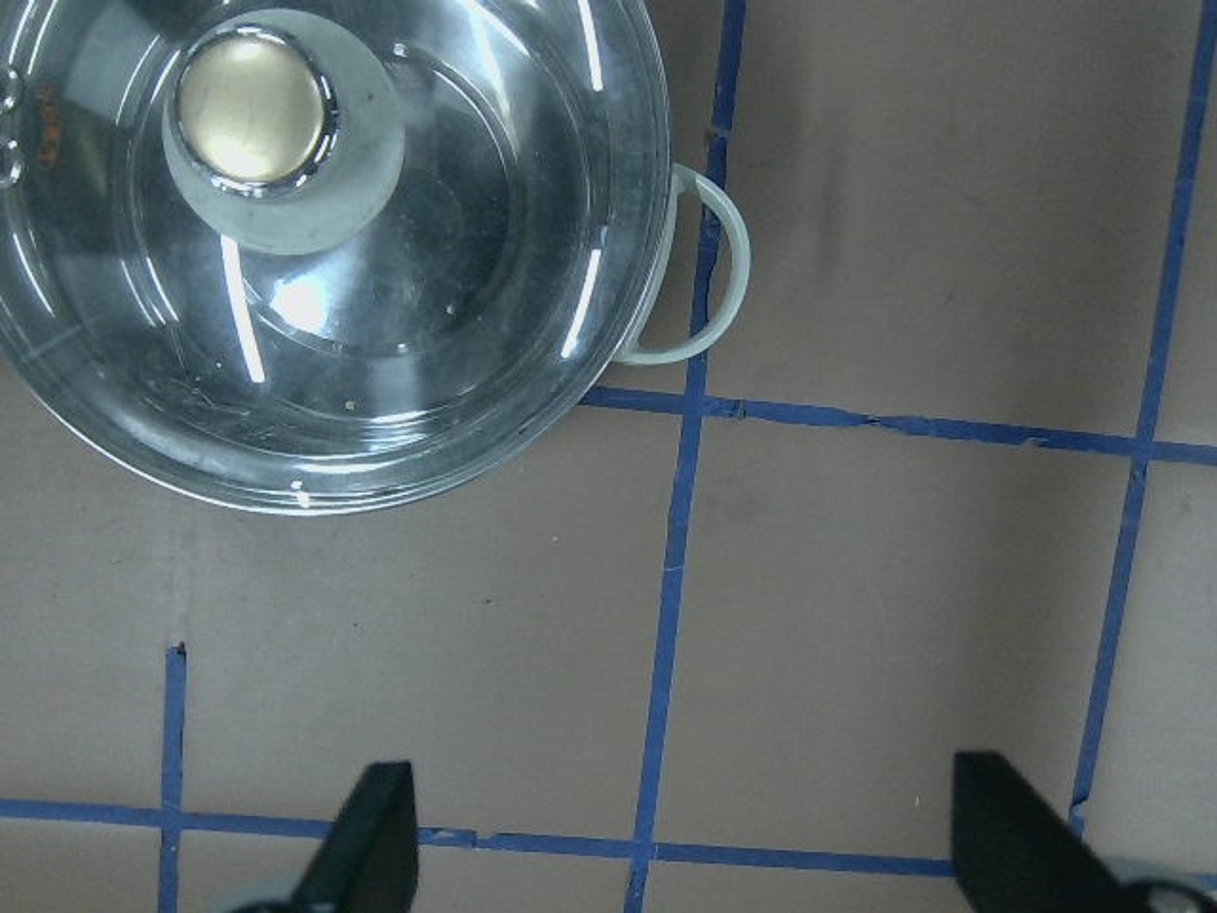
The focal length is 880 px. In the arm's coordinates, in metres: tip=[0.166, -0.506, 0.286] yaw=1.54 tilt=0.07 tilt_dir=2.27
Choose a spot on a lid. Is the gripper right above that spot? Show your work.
Lid: at (280, 328)
Spot straight below the gripper: (606, 536)
Gap right in the image: about -0.131 m
Gap up in the image: about 0.101 m
Image right, in the arm's axes = (cos(yaw), sin(yaw)) = (cos(1.54), sin(1.54)) = (0.031, 1.000)
Image up, in the arm's axes = (-sin(yaw), cos(yaw)) = (-1.000, 0.031)
Move = gap right * image right + gap up * image up = -0.131 * (0.031, 1.000) + 0.101 * (-1.000, 0.031) = (-0.105, -0.128) m
Target = tip + move = (0.166, -0.506) + (-0.105, -0.128) = (0.061, -0.634) m
Distance to move = sqrt((-0.105)^2 + (-0.128)^2) = 0.166 m
Lined up (within 0.02 m)? 0.166 >= 0.02, so no
